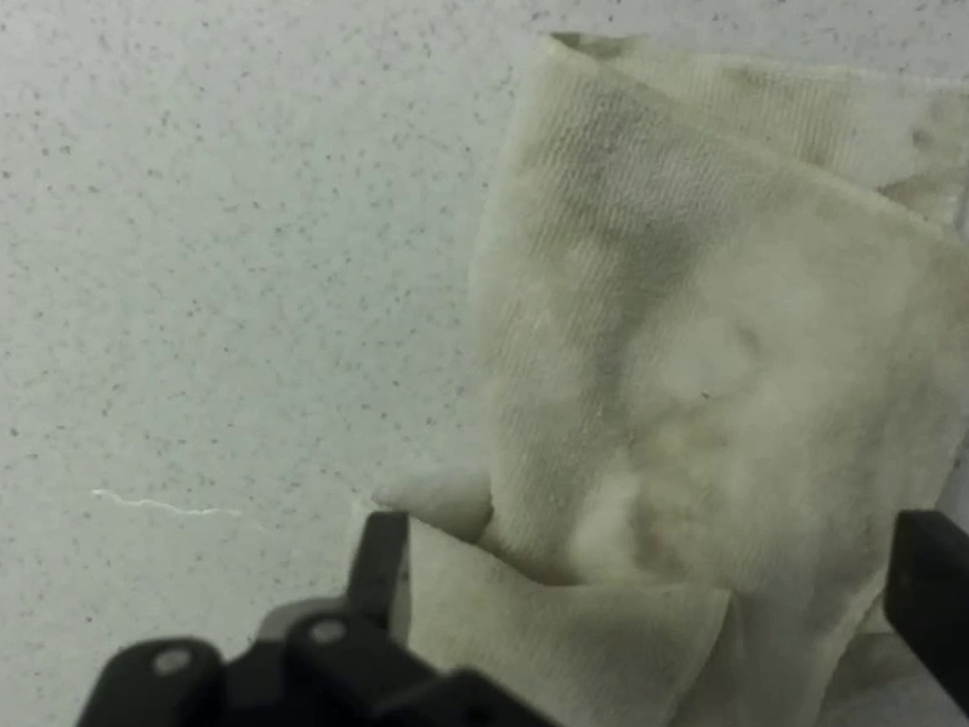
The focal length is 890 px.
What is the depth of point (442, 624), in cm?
25.7
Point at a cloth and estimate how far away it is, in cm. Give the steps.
Position in the image: (746, 317)
Opposite edges: (472, 301), (949, 471)
Apparent size = sqrt((949 - 472)**2 + (471 - 301)**2) = 506 px
True size ~ 14.0 cm
Depth = focal length * true size / apparent size = 890 * 14.0 / 506 = 24.6 cm
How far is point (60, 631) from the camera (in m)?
0.308
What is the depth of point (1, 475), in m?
0.295
